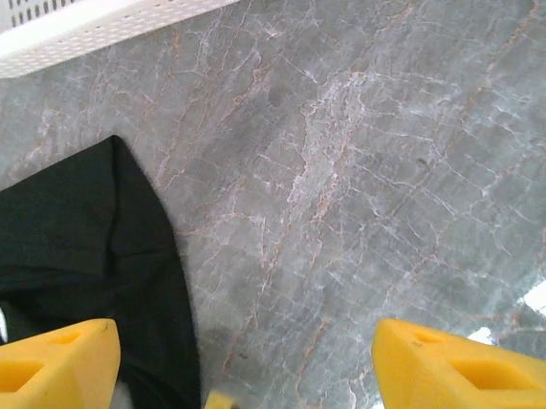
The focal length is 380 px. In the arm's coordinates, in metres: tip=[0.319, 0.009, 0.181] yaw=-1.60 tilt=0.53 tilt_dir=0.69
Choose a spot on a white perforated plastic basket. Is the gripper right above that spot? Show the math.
White perforated plastic basket: pixel (94, 2)
Spot straight below the gripper: (336, 233)
Offset right in the picture ≈ -0.106 m
Offset up in the picture ≈ 0.126 m
Picture right, in the arm's axes = (cos(yaw), sin(yaw)) = (cos(-1.60), sin(-1.60)) = (-0.029, -1.000)
Picture up, in the arm's axes = (-sin(yaw), cos(yaw)) = (1.000, -0.029)
Move = offset right × picture right + offset up × picture up = -0.106 × (-0.029, -1.000) + 0.126 × (1.000, -0.029) = (0.129, 0.102) m
Goal = tip + move = (0.319, 0.009) + (0.129, 0.102) = (0.448, 0.111) m
Length of the move = √(0.129² + 0.102²) = 0.164 m
Lined up (within 0.02 m)? 0.164 ≥ 0.02, so no
